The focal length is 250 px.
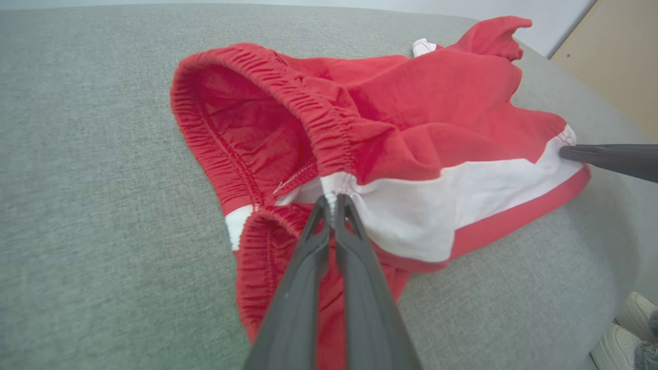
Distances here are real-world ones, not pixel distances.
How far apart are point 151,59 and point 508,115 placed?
290 millimetres

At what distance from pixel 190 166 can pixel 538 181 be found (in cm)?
24.5

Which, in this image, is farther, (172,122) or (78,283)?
(172,122)

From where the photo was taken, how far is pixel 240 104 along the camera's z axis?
14.4 cm

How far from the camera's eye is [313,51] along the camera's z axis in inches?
9.14

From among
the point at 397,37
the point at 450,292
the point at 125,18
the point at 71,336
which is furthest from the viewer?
the point at 397,37

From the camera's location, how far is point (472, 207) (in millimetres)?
157

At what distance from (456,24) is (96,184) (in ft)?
1.75

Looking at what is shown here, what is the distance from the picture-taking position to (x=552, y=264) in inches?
6.65

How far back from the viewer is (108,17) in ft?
0.69

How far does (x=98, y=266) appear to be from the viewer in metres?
0.10

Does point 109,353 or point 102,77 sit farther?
point 102,77

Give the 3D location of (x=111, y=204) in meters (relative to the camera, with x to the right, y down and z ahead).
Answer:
(-0.103, 0.004, 0.114)

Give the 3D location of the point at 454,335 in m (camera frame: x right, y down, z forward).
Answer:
(0.066, 0.073, 0.128)

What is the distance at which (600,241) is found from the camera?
0.639 ft

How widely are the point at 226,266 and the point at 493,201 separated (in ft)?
0.55

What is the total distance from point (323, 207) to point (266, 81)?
0.205 feet

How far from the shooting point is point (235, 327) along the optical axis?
0.10 metres

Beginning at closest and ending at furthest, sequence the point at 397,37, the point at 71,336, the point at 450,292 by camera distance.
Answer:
the point at 71,336
the point at 450,292
the point at 397,37

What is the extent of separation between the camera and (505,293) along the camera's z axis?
5.83 inches

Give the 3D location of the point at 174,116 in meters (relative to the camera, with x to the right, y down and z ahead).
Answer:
(-0.095, -0.049, 0.149)

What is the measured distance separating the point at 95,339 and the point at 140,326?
0.052 feet

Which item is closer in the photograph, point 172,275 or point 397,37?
point 172,275
